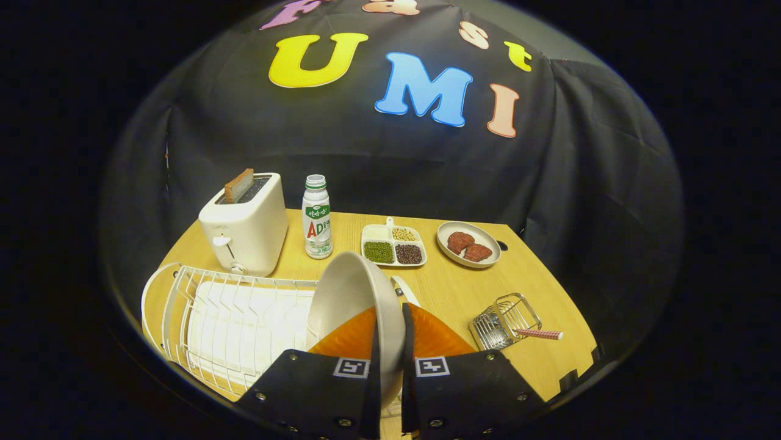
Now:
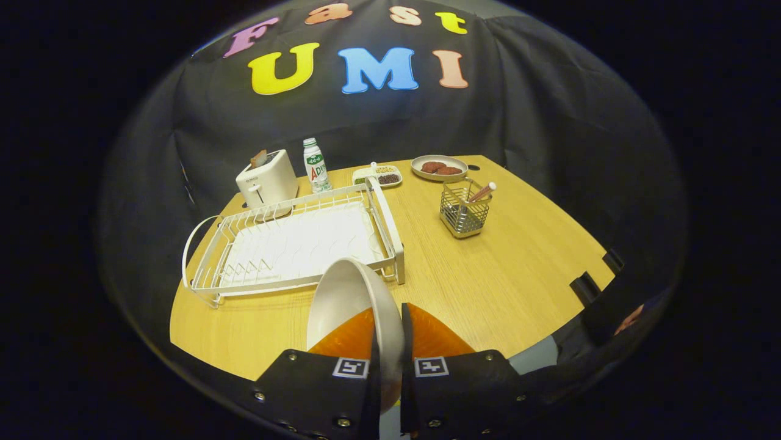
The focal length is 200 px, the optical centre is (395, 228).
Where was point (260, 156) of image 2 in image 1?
[243, 179]
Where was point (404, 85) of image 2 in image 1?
[449, 119]
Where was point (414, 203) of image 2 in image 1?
[440, 302]
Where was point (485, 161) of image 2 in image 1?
[510, 234]
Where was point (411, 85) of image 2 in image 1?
[457, 120]
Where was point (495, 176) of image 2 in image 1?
[522, 261]
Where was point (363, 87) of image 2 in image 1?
[402, 108]
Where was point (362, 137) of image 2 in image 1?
[381, 173]
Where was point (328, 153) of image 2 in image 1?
[335, 187]
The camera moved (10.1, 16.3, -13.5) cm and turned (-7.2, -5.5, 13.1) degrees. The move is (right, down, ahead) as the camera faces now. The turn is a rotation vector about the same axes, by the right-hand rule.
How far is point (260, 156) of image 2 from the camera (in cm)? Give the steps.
Same point in image 1: (243, 179)
Lens distortion: too large to triangulate
Depth by eye ≈ 44.1 cm
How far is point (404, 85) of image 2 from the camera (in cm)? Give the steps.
Same point in image 1: (449, 119)
Lens distortion: too large to triangulate
Depth by eye ≈ 67.9 cm
